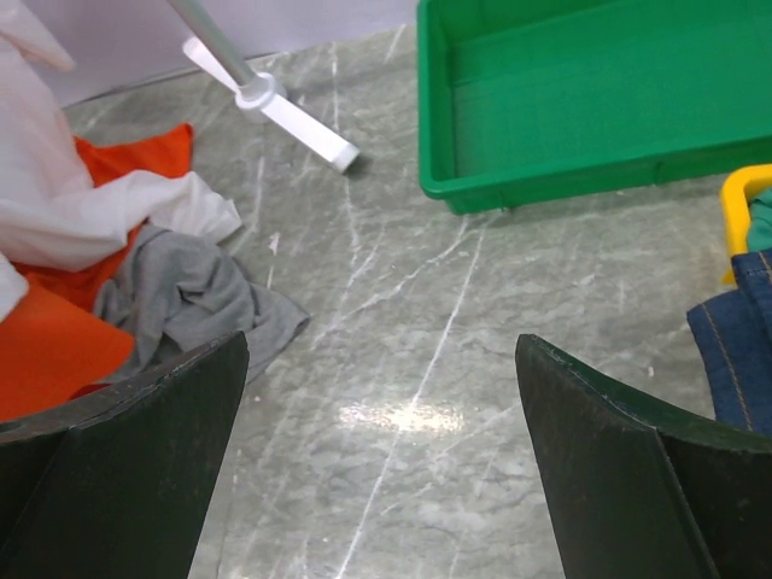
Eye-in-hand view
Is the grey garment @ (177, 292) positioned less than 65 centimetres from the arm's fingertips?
Yes.
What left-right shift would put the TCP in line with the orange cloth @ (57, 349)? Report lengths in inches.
Left 10.1 inches.
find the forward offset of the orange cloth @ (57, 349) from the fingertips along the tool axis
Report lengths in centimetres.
11.1 centimetres.
